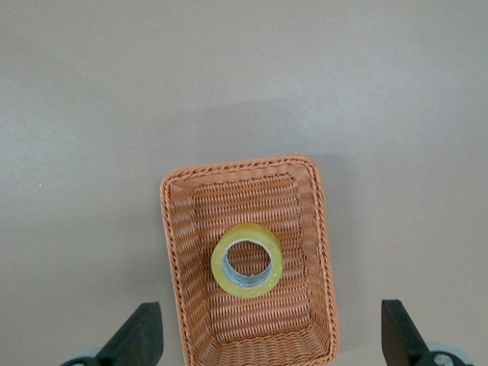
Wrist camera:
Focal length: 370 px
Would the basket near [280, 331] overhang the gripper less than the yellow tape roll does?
No.

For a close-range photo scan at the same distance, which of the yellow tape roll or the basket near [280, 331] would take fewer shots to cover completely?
The yellow tape roll.

